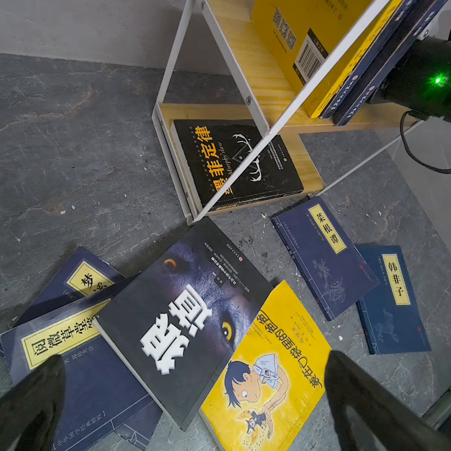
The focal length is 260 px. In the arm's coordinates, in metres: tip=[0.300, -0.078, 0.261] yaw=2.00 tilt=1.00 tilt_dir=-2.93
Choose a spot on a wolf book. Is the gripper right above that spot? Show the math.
Wolf book: at (178, 323)
Going straight down, the gripper lands at: (126, 375)
Offset right in the image ≈ 0.053 m
Offset up in the image ≈ 0.049 m
Image right, in the arm's axes = (cos(yaw), sin(yaw)) = (cos(2.00), sin(2.00)) = (-0.416, 0.909)
Image up, in the arm's axes = (-sin(yaw), cos(yaw)) = (-0.909, -0.416)
Move = offset right × image right + offset up × image up = 0.053 × (-0.416, 0.909) + 0.049 × (-0.909, -0.416) = (-0.067, 0.028) m
Target = tip + move = (0.300, -0.078) + (-0.067, 0.028) = (0.233, -0.050) m
Length of the move = √((-0.067)² + 0.028²) = 0.073 m
Lined up (within 0.02 m)? 0.073 ≥ 0.02, so no
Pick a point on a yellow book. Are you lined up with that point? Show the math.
Yellow book: at (268, 376)
Going straight down, the gripper lands at: (126, 375)
Offset right in the image ≈ 0.184 m
Offset up in the image ≈ -0.003 m
Image right, in the arm's axes = (cos(yaw), sin(yaw)) = (cos(2.00), sin(2.00)) = (-0.416, 0.909)
Image up, in the arm's axes = (-sin(yaw), cos(yaw)) = (-0.909, -0.416)
Move = offset right × image right + offset up × image up = 0.184 × (-0.416, 0.909) + (-0.003) × (-0.909, -0.416) = (-0.074, 0.169) m
Target = tip + move = (0.300, -0.078) + (-0.074, 0.169) = (0.226, 0.091) m
Length of the move = √((-0.074)² + 0.169²) = 0.184 m
Lined up (within 0.02 m)? 0.184 ≥ 0.02, so no
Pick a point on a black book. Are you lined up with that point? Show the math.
Black book: at (269, 172)
Going straight down, the gripper lands at: (126, 375)
Offset right in the image ≈ 0.201 m
Offset up in the image ≈ 0.284 m
Image right, in the arm's axes = (cos(yaw), sin(yaw)) = (cos(2.00), sin(2.00)) = (-0.416, 0.909)
Image up, in the arm's axes = (-sin(yaw), cos(yaw)) = (-0.909, -0.416)
Move = offset right × image right + offset up × image up = 0.201 × (-0.416, 0.909) + 0.284 × (-0.909, -0.416) = (-0.342, 0.065) m
Target = tip + move = (0.300, -0.078) + (-0.342, 0.065) = (-0.042, -0.013) m
Length of the move = √((-0.342)² + 0.065²) = 0.348 m
Lined up (within 0.02 m)? 0.348 ≥ 0.02, so no
